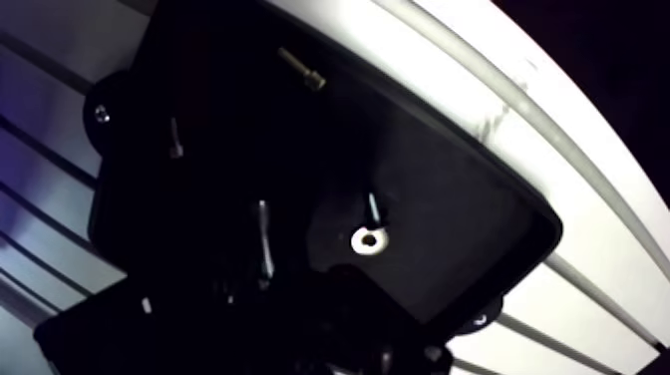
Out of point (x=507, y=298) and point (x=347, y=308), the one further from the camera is point (x=507, y=298).
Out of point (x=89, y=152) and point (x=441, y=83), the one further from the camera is point (x=89, y=152).
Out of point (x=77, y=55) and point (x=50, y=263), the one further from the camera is point (x=50, y=263).
